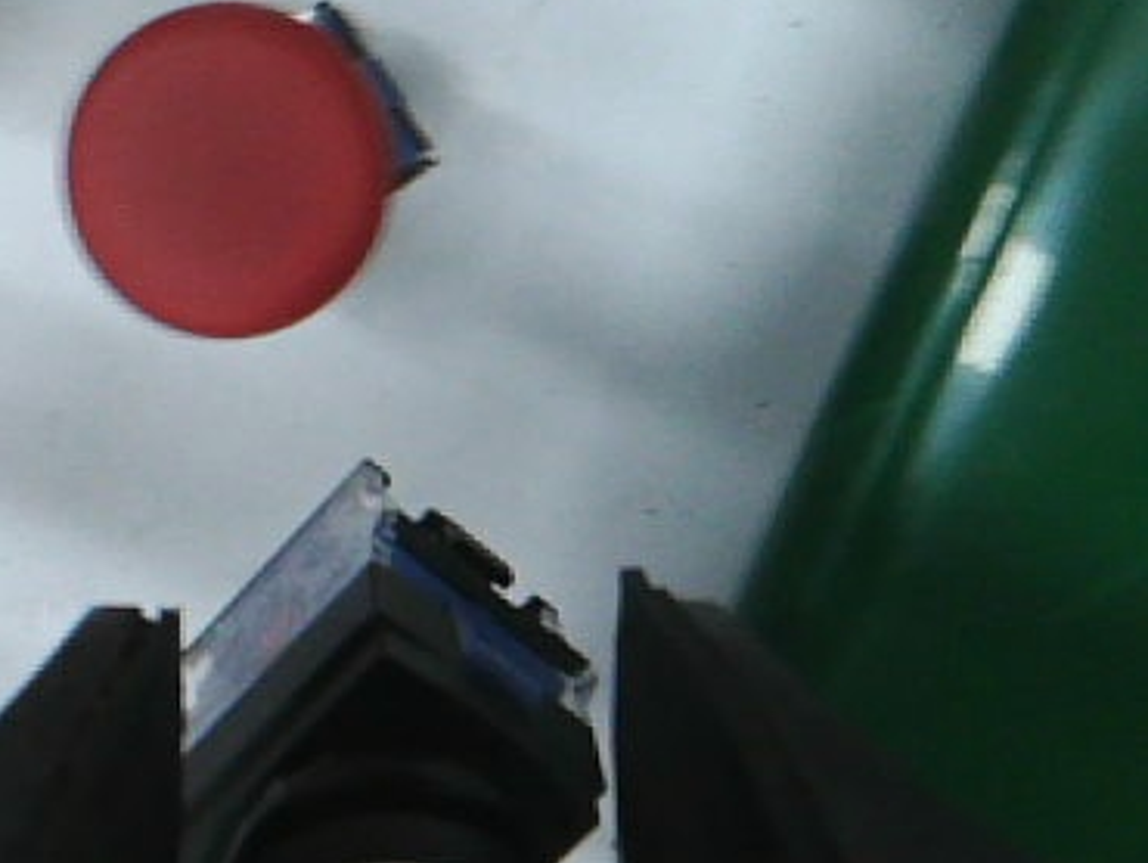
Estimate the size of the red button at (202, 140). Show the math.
Physical size ≈ 3.7 cm
Opposite edges: (114, 52), (347, 285)
Size in pixels = √((347 - 114)² + (285 - 52)²) = 330 px
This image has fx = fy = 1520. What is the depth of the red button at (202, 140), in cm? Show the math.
Distance from the camera = focal length × physical size / size in pixels = 1520 × 3.7 / 330 = 17.0 cm
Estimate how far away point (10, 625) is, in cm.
26.5
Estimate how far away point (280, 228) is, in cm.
17.5
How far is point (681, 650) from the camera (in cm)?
11.6
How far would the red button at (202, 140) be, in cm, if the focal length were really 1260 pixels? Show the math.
Distance from the camera = focal length × physical size / size in pixels = 1260 × 3.7 / 330 = 14.1 cm
